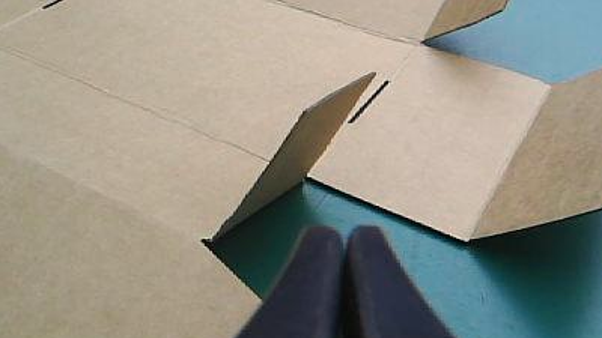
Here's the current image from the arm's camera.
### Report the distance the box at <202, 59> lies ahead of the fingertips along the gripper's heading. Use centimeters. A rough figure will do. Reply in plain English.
Along where the gripper points, the separation between its tips and the box at <202, 59> is 41 centimeters.

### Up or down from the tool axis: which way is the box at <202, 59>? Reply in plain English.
To aim directly at the box at <202, 59>, the end effector must shift, in its own frame, down.

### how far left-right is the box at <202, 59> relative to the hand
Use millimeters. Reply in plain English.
For the fingers to line up with the box at <202, 59>, the hand should shift 98 millimeters to the left.

